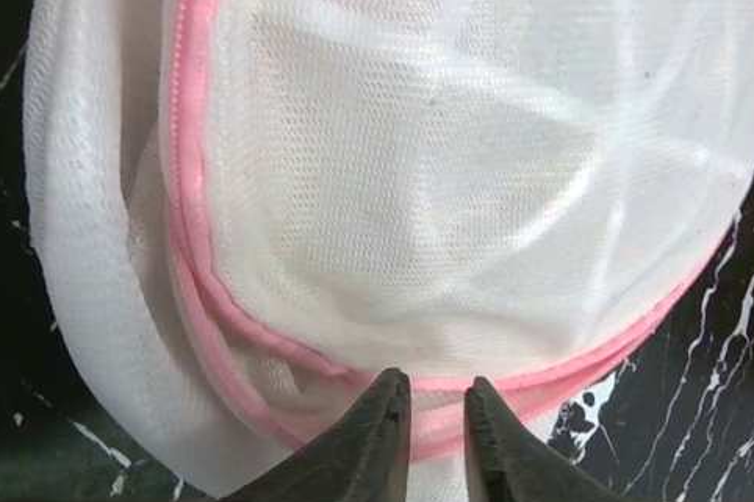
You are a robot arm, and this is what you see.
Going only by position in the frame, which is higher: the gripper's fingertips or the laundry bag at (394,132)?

the laundry bag at (394,132)

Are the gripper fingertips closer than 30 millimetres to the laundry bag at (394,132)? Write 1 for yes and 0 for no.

0

